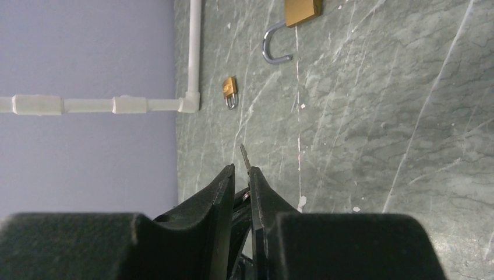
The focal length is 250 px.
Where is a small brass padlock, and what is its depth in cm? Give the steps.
Pixel: (230, 96)
Opposite edges: (228, 78), (232, 108)
Apparent size = sqrt((232 - 228)**2 + (108 - 78)**2) = 30 px
Actual size ~ 5.8 cm
Depth = focal length * actual size / apparent size = 250 * 5.8 / 30 = 48.3 cm
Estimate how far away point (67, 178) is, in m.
0.621
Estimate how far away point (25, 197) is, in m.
0.576
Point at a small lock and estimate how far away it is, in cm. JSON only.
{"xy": [297, 11], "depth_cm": 32.1}
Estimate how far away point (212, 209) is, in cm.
8.4
